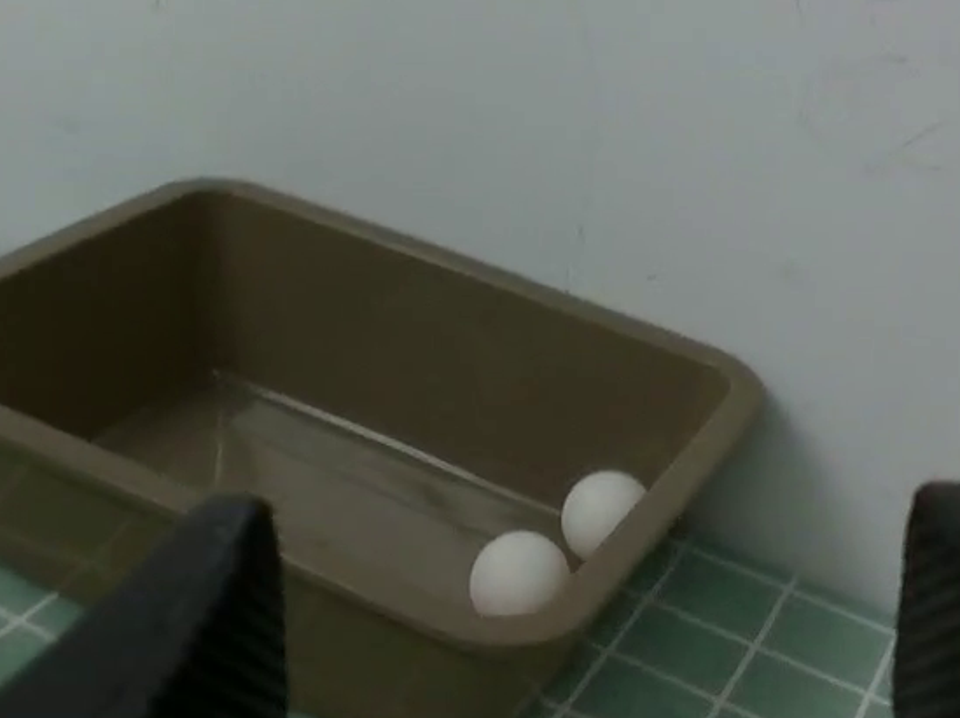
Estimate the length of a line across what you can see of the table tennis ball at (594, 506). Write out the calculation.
Actual size ≈ 3.4 cm
Opposite edges: (565, 541), (623, 473)
Apparent size = √((623 - 565)² + (541 - 473)²) = 89 px
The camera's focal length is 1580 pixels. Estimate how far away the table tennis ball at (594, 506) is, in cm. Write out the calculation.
Distance from the camera = focal length × actual size / apparent size = 1580 × 3.4 / 89 = 60.4 cm
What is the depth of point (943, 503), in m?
0.110
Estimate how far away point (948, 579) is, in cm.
10.5
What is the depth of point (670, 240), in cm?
64.6
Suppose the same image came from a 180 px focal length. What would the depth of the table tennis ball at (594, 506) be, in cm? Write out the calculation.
Distance from the camera = focal length × actual size / apparent size = 180 × 3.4 / 89 = 6.9 cm
